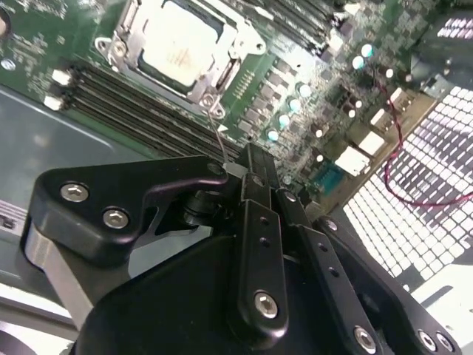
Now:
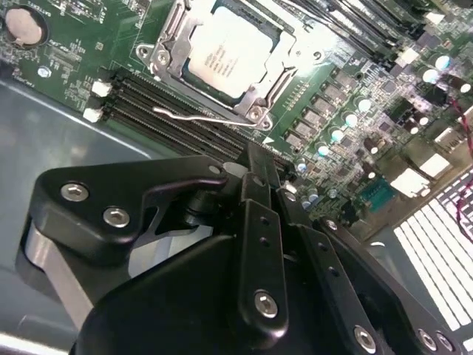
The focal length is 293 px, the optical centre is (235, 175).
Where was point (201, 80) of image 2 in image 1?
[156, 69]
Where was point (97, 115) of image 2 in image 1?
[59, 103]
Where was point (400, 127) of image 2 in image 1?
[341, 112]
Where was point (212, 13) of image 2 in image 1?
[162, 8]
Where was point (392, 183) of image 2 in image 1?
[336, 162]
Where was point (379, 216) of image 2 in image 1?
[331, 198]
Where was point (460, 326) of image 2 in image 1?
hidden
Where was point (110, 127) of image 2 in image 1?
[71, 117]
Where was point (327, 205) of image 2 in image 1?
hidden
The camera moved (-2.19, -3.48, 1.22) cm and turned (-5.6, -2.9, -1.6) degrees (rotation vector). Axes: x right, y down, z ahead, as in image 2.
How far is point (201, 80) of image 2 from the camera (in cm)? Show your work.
In image 1: (156, 69)
Lens distortion: small
With the camera's turn undone = (156, 69) rotated by (5.6, 2.9, 1.6) degrees = (172, 35)
Disparity in y = 35 - 80 = -45 px
Pixels from centre = 35 - 175 = -140 px
Depth = (focal length * move down - pixels from centre * move ahead) / disparity = (293 * (-3.48) - (-140) * 1.22) / (-45) = (-1019.64 - (-170.8)) / (-45) = -848.84 / (-45) = 18.9 cm
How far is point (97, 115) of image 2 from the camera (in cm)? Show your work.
In image 1: (59, 103)
Lens distortion: small
With the camera's turn undone = (59, 103) rotated by (5.6, 2.9, 1.6) degrees = (76, 70)
Disparity in y = 70 - 115 = -45 px
Pixels from centre = 70 - 175 = -105 px
Depth = (focal length * move down - pixels from centre * move ahead) / disparity = (293 * (-3.48) - (-105) * 1.22) / (-45) = (-1019.64 - (-128.1)) / (-45) = -891.54 / (-45) = 19.8 cm
